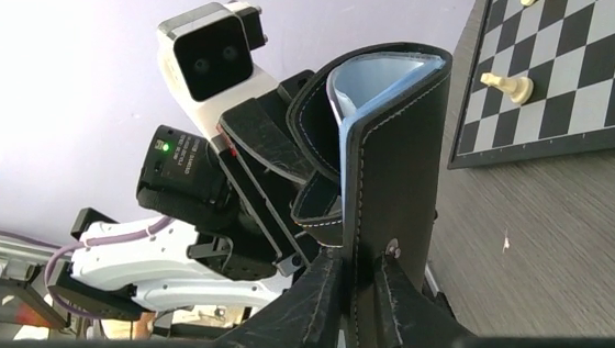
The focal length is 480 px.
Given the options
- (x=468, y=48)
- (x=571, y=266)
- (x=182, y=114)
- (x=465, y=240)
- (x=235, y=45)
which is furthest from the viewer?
(x=182, y=114)

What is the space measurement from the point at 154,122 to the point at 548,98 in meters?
0.578

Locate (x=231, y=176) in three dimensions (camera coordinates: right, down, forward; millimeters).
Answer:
(-42, 2, 277)

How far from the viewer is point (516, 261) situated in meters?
0.383

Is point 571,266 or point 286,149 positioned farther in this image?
point 571,266

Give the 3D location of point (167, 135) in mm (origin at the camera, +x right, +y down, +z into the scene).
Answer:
(-93, -25, 337)

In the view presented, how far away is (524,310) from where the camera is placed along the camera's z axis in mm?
354

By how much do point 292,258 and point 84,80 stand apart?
1.927 ft

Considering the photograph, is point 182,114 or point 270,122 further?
point 182,114

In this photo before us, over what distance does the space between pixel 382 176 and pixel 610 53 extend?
27.8 cm

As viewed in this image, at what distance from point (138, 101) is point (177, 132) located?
441mm

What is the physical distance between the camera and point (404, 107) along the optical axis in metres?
0.129

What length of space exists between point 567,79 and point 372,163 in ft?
0.994

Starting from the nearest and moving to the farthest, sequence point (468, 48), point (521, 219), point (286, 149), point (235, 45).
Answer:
point (286, 149), point (235, 45), point (521, 219), point (468, 48)

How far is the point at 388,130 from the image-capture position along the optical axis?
0.125 meters

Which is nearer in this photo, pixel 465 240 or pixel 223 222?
pixel 223 222

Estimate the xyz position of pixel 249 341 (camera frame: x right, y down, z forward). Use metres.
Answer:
(-0.009, 0.027, 0.076)

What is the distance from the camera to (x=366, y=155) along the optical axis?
0.399ft

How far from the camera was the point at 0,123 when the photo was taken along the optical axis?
2.494 feet

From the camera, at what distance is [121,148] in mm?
777

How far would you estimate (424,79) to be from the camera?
0.449ft

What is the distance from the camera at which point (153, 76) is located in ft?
2.401

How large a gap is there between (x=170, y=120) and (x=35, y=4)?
22.0 centimetres
